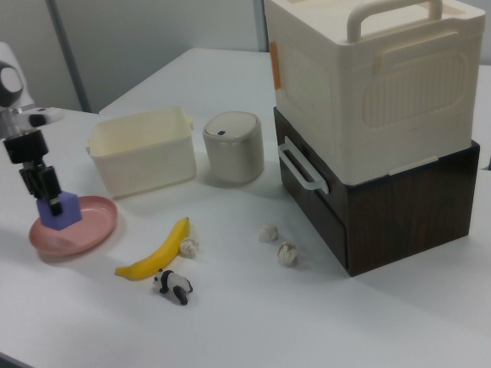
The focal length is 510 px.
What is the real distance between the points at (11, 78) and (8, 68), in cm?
1.7
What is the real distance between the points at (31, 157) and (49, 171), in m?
0.048
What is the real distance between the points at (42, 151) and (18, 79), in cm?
15.2
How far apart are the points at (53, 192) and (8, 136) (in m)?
0.141
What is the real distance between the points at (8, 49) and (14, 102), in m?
0.105
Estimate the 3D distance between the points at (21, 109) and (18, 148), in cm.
7.8
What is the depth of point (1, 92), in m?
0.902
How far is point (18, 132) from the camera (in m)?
0.993
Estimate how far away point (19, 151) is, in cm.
100.7
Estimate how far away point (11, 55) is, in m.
0.995
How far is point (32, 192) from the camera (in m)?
1.096
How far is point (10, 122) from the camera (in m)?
0.987
